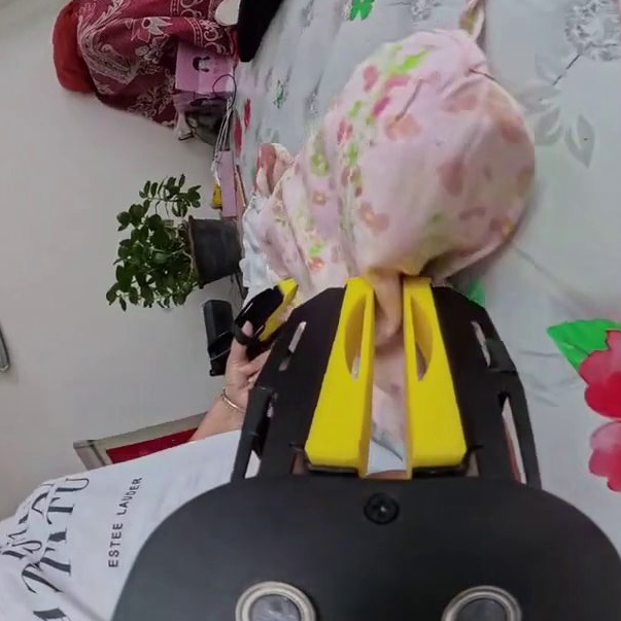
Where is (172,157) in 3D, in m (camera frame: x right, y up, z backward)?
(-0.663, 0.671, -1.161)

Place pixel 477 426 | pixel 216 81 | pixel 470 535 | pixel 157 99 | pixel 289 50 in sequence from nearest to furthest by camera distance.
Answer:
pixel 470 535 → pixel 477 426 → pixel 289 50 → pixel 216 81 → pixel 157 99

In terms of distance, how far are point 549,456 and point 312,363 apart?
110 millimetres

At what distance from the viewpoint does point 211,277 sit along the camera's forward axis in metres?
0.872

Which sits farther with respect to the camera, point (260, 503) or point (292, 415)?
point (292, 415)

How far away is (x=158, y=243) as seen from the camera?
0.845 metres

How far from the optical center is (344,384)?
0.252 feet

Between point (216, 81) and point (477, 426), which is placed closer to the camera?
point (477, 426)

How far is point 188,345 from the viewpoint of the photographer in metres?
1.450

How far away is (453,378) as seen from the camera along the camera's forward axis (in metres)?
0.070

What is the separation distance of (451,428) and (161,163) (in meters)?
1.482

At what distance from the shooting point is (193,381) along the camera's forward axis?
1511 millimetres

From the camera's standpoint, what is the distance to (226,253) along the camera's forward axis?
0.853 metres

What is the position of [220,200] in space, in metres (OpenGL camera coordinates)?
(-0.342, 0.394, -1.012)

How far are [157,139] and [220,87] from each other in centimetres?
54.2

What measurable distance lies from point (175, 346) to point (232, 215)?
0.815 metres

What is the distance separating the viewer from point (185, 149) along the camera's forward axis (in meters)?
1.167

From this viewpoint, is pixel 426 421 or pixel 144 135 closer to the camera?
pixel 426 421

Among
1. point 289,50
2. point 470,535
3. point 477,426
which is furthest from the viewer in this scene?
point 289,50

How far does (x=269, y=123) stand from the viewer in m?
0.408

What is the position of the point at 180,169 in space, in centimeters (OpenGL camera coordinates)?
(-62.0, 61.9, -118.7)

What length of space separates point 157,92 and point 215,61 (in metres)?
0.393
